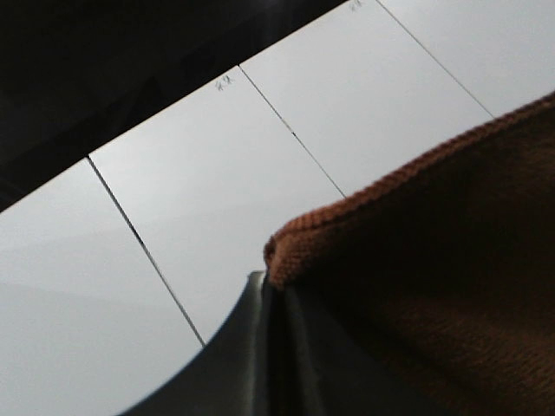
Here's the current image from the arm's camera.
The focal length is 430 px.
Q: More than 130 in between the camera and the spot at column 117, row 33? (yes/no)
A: no
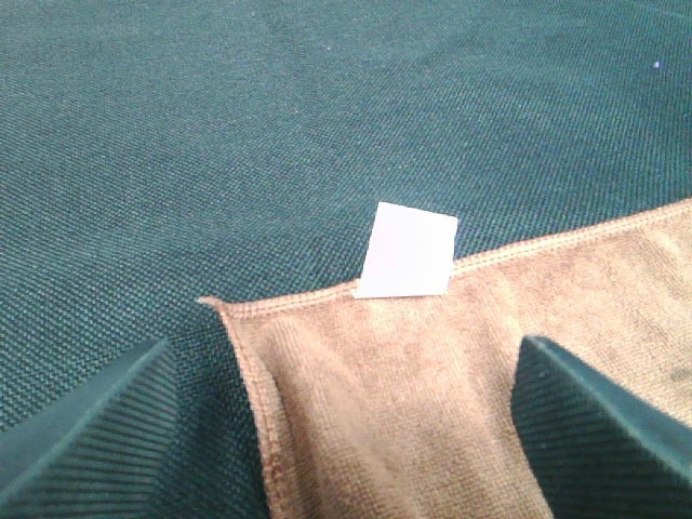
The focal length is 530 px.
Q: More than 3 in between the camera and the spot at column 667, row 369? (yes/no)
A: yes
